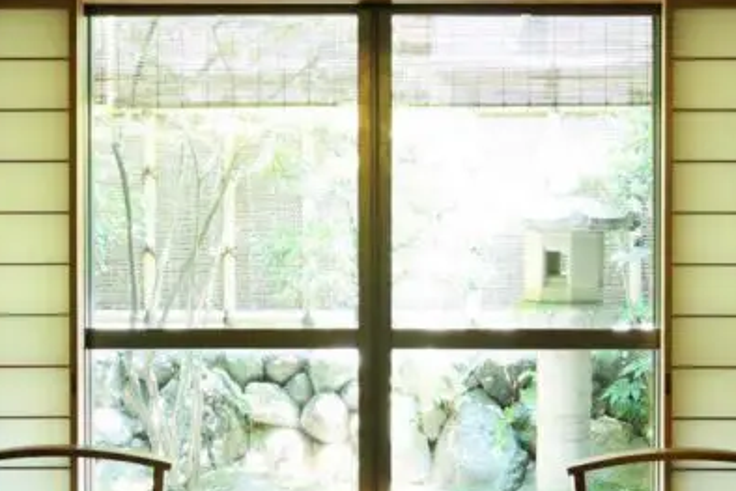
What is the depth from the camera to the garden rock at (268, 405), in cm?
374.2
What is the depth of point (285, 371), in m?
3.701
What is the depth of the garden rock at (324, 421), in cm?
371.5
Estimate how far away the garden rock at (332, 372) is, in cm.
367.0
